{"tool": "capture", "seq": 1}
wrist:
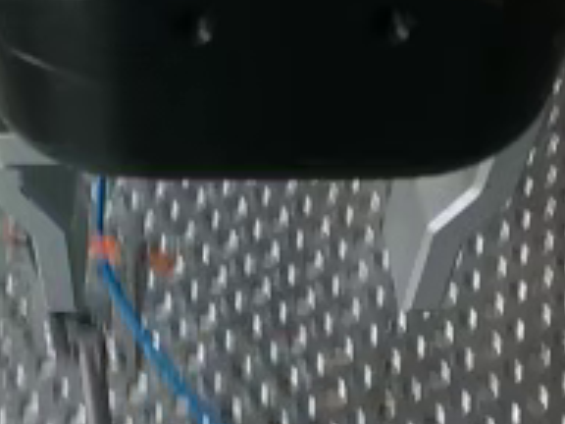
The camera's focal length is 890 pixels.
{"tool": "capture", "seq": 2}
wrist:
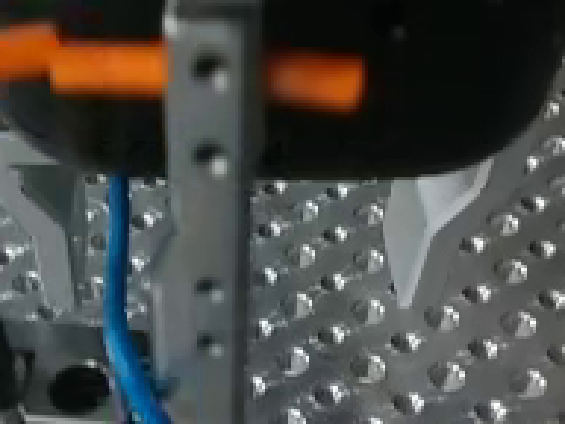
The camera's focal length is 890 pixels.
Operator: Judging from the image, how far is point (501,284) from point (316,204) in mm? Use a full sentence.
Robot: Measured point to point, point (501,284) and point (316,204) are 60 mm apart.
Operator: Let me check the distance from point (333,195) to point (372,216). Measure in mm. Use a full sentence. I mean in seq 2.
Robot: Point (372,216) lies at a distance from point (333,195) of about 15 mm.
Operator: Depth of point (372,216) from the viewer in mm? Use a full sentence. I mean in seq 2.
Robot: Looking through the camera, point (372,216) is about 286 mm away.
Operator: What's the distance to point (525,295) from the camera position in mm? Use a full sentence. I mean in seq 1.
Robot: The distance between the camera and point (525,295) comes out to 414 mm.
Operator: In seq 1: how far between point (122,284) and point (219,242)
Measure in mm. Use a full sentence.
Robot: The actual distance between point (122,284) and point (219,242) is close to 50 mm.
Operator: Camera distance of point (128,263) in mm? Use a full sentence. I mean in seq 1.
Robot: Relative to the camera, point (128,263) sits at a depth of 399 mm.
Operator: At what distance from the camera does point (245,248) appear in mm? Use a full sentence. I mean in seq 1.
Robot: In camera coordinates, point (245,248) has a depth of 411 mm.
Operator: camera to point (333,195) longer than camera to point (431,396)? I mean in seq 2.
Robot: yes
